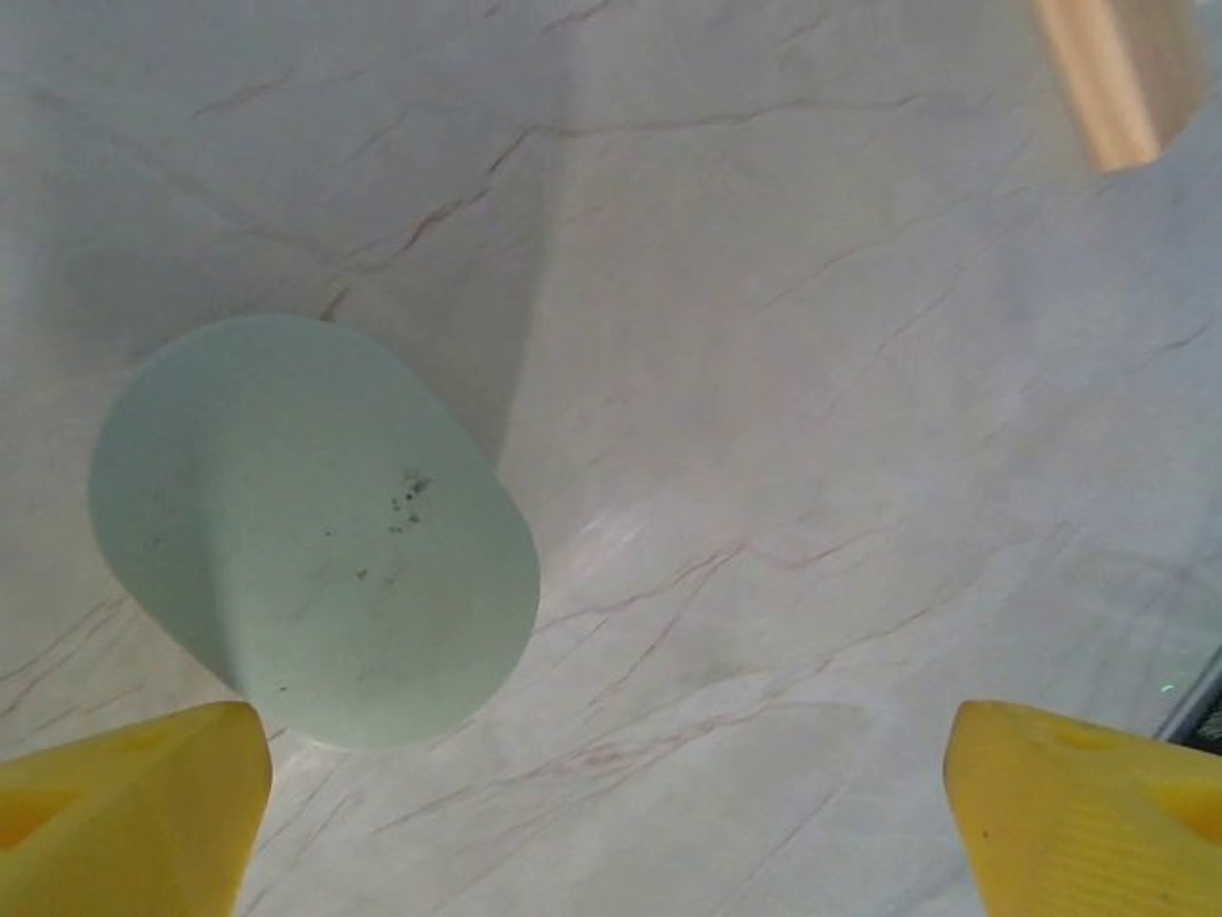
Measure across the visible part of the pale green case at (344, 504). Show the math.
Physical span ~ 4.0 cm
Opposite edges: (192, 657), (442, 407)
Span in pixels = sqrt((442 - 192)**2 + (657 - 407)**2) = 354 px
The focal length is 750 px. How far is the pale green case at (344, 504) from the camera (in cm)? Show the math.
Distance = focal length * physical span / span in pixels = 750 * 4.0 / 354 = 8.5 cm
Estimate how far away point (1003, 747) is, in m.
0.082
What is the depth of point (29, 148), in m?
0.090
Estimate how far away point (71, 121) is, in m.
0.091
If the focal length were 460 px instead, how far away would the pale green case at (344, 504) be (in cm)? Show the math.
Distance = focal length * physical span / span in pixels = 460 * 4.0 / 354 = 5.2 cm
